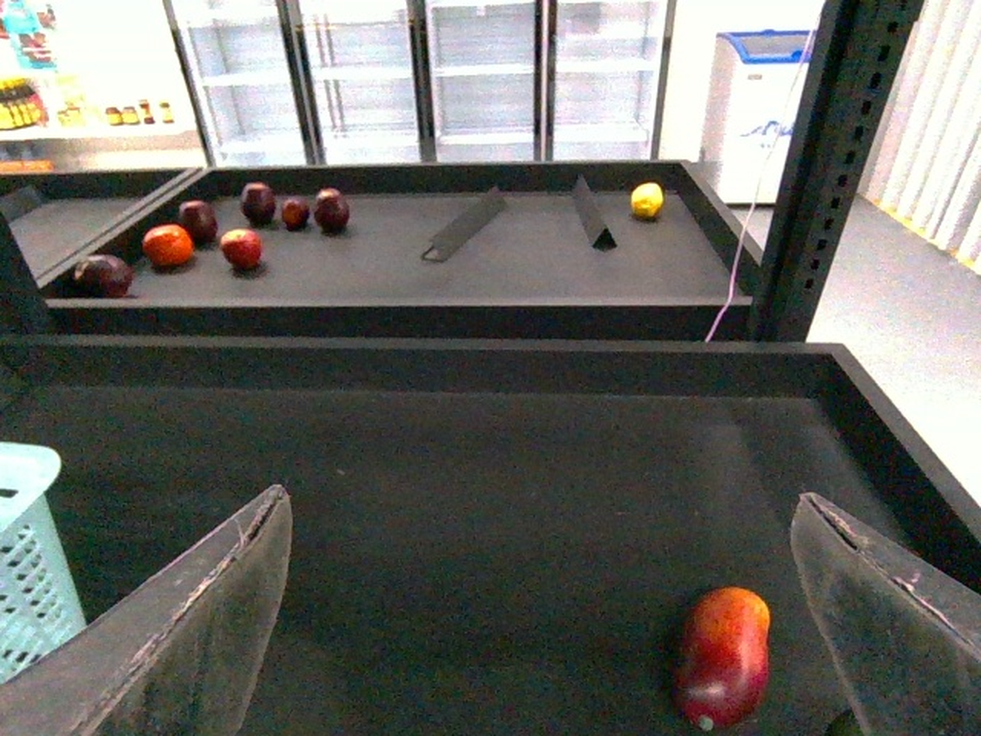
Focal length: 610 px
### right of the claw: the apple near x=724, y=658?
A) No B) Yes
B

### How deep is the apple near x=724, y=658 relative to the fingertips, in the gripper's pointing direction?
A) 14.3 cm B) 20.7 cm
B

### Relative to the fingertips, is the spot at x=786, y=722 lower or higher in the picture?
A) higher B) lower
B

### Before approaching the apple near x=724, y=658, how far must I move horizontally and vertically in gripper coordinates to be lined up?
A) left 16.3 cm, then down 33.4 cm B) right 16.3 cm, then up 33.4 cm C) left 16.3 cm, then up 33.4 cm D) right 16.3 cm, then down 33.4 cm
D

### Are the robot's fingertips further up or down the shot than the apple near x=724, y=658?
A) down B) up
B

